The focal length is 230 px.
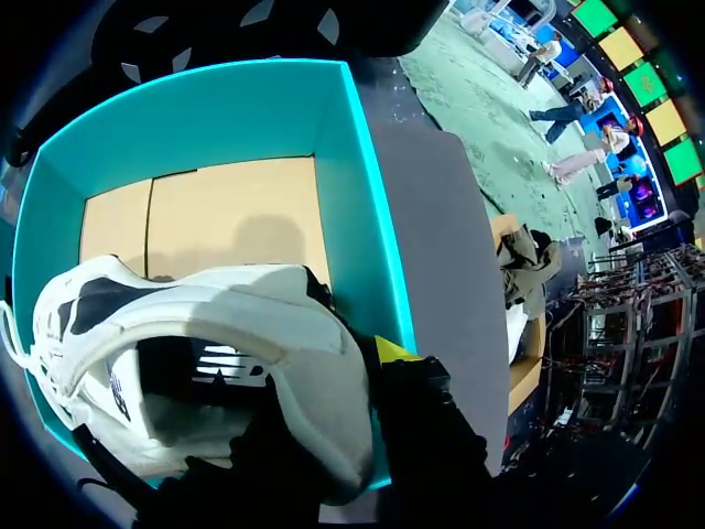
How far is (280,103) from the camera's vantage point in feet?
0.55

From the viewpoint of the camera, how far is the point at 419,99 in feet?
4.88

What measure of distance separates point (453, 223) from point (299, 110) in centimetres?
25.2

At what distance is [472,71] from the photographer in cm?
203.7

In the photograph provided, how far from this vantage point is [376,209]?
0.12m

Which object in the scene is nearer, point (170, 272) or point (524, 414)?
point (170, 272)

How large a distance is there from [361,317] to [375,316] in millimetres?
25

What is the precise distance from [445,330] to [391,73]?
199.7 centimetres

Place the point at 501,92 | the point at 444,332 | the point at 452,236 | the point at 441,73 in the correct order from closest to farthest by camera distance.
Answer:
the point at 444,332
the point at 452,236
the point at 441,73
the point at 501,92

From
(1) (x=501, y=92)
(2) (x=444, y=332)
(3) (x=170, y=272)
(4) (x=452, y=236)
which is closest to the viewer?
(3) (x=170, y=272)

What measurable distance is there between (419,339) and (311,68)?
0.30 meters

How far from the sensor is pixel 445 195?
32.6 centimetres

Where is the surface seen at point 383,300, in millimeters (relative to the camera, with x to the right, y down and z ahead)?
(14, 25, 123)

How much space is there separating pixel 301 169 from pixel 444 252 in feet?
0.70

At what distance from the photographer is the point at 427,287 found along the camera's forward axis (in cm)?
28.4

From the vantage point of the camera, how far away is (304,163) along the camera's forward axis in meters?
0.26

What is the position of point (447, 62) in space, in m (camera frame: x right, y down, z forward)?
(1.052, -2.237, 1.889)

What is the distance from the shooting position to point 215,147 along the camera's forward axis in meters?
0.20

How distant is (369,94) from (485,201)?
43.00 inches

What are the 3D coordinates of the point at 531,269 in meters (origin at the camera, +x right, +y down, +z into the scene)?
(0.707, 0.063, 0.759)

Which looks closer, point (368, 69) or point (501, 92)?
point (368, 69)

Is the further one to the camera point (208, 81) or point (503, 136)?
point (503, 136)

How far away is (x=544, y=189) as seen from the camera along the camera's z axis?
183.3cm
